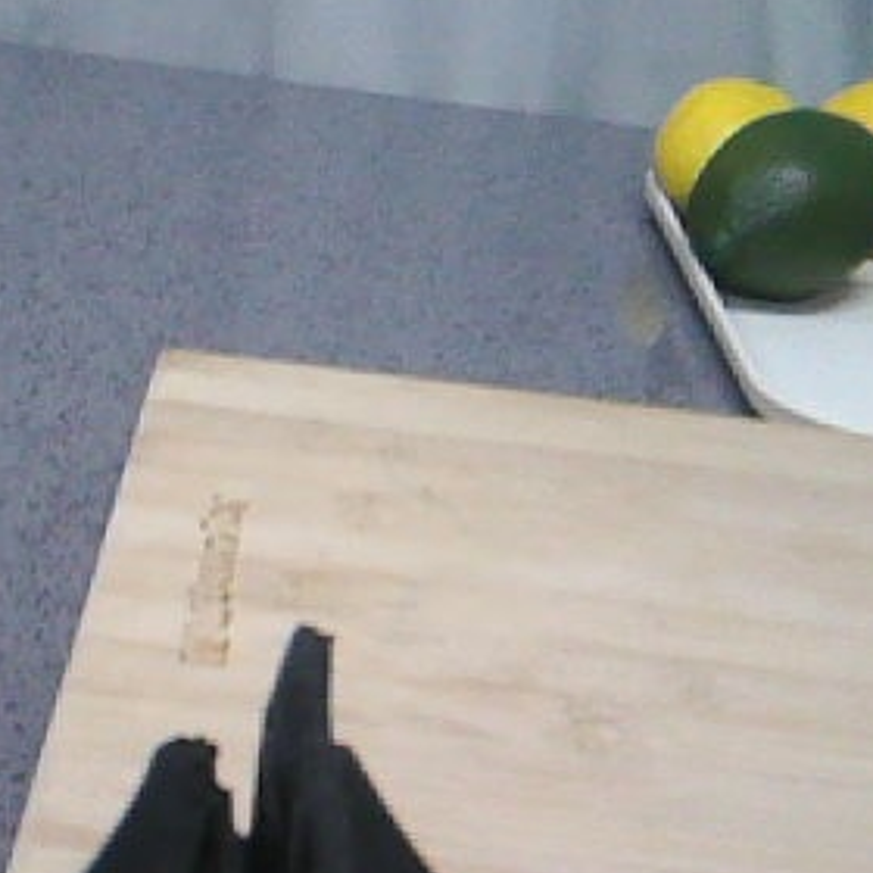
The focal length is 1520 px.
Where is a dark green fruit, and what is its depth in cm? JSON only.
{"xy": [799, 197], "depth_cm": 53.6}
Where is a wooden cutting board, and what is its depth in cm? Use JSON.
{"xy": [756, 715], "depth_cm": 31.6}
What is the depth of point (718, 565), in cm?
36.7
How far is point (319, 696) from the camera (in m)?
0.127
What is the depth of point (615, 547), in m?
0.369
